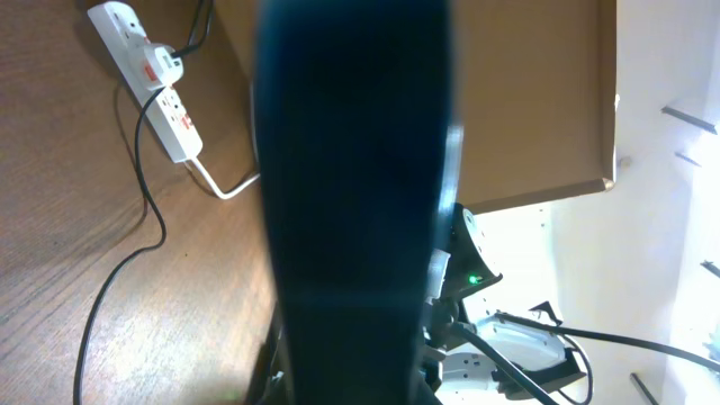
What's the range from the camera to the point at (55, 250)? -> Around 0.32 m.
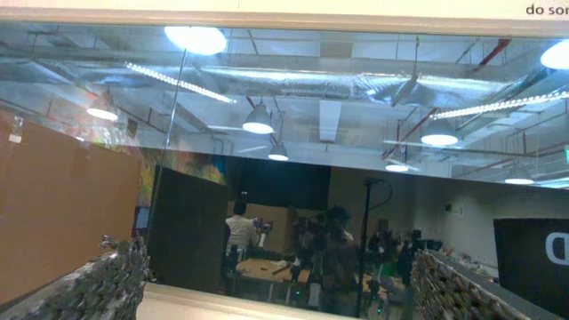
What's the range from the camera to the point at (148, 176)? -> Around 1.00 m.
